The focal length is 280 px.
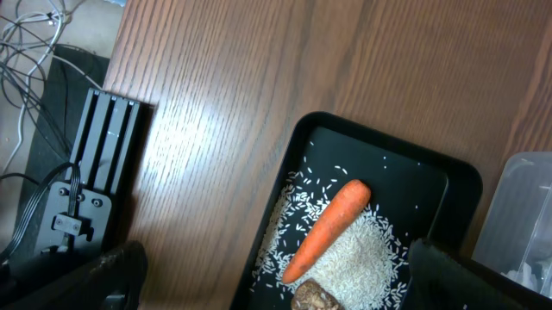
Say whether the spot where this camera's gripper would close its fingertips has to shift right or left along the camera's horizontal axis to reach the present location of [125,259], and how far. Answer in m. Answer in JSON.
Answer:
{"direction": "left", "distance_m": 0.045}

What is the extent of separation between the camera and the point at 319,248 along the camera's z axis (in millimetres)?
289

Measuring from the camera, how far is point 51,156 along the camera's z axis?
113.3cm

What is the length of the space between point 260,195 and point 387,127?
15.8 cm

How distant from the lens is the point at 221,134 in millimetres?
311

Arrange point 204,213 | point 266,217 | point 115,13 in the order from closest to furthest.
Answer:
1. point 266,217
2. point 204,213
3. point 115,13

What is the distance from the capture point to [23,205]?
270 mm

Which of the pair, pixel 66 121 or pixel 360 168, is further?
pixel 66 121

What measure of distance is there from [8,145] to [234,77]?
1344mm

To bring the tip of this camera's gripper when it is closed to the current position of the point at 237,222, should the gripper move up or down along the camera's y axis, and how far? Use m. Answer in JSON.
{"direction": "down", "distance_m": 0.041}

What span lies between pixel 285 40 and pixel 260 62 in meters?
0.04

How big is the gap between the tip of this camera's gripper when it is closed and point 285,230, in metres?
0.22

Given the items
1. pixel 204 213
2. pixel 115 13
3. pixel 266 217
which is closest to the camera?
pixel 266 217

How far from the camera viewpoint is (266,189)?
1.021 feet

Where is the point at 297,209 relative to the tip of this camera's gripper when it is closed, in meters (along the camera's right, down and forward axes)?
(0.022, 0.025, 0.210)

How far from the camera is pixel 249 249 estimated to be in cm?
31.6

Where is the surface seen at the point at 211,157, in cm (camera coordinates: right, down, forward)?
(-7.4, 0.2, 31.2)

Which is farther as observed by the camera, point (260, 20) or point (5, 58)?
point (5, 58)

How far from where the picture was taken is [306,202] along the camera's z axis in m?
0.30

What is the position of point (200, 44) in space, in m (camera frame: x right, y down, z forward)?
(-0.086, -0.123, 0.308)

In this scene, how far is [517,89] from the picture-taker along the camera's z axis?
29.5 cm

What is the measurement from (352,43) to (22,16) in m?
1.45

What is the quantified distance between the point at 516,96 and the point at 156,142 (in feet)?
1.29

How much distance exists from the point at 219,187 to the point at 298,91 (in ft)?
0.45

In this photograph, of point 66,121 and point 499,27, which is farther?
point 66,121

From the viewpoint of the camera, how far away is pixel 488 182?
0.980ft

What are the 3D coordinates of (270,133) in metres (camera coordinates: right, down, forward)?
(-0.009, -0.025, 0.309)
